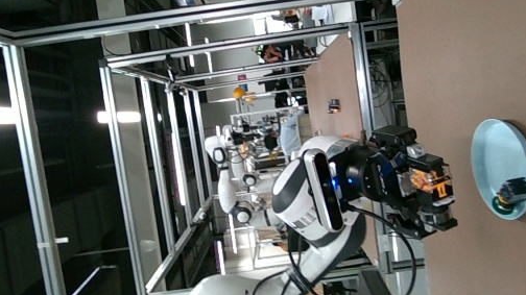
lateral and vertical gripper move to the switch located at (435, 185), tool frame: Right 21.4 cm, down 4.1 cm
